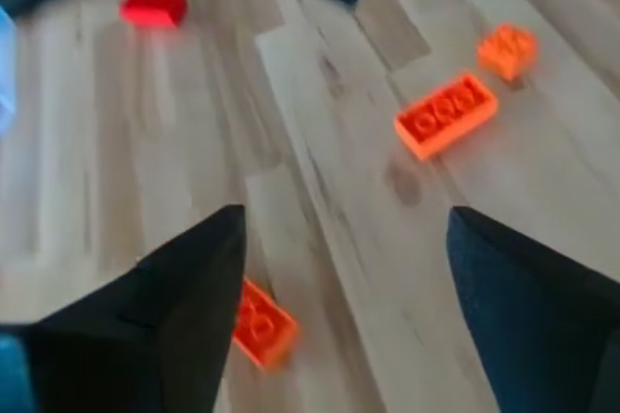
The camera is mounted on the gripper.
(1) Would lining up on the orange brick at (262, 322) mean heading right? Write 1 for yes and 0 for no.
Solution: 0
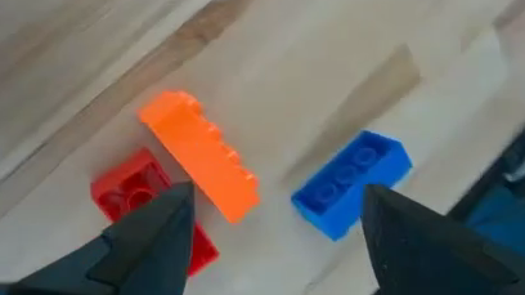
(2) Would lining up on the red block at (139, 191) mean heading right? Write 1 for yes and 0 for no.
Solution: 0
